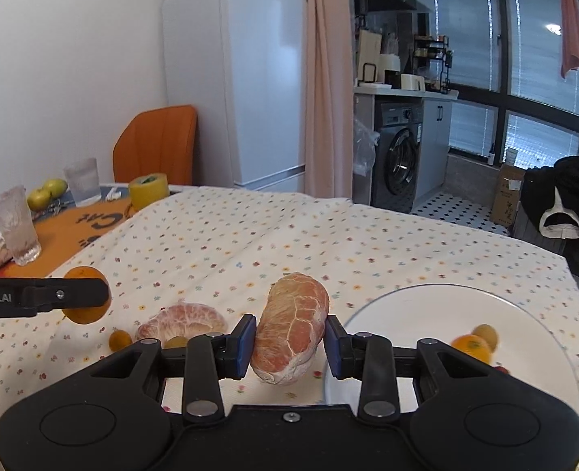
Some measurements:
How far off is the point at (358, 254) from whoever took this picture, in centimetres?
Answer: 36.9 centimetres.
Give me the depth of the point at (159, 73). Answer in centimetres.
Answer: 115.7 centimetres.
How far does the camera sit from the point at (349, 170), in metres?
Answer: 1.329 metres.
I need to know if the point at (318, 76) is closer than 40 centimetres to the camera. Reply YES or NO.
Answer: NO.
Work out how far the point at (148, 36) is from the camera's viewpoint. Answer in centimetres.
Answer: 104.4 centimetres.
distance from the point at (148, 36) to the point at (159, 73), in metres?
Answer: 0.199 metres.
